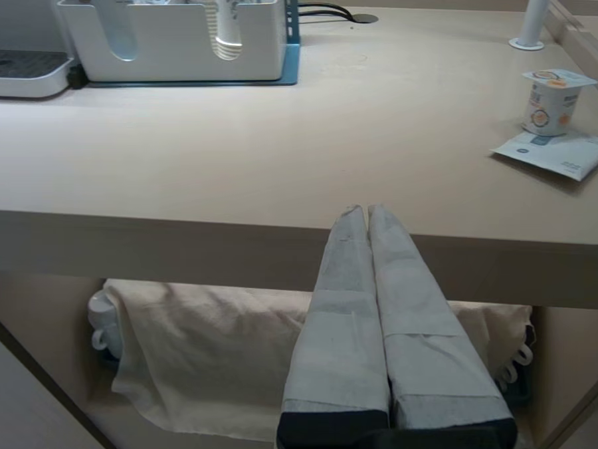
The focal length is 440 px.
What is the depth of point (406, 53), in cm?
69.7
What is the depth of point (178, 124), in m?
0.532
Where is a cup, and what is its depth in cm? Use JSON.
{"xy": [551, 100], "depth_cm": 47.8}
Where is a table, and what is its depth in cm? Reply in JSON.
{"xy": [169, 172], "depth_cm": 45.9}
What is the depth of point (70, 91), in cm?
60.0
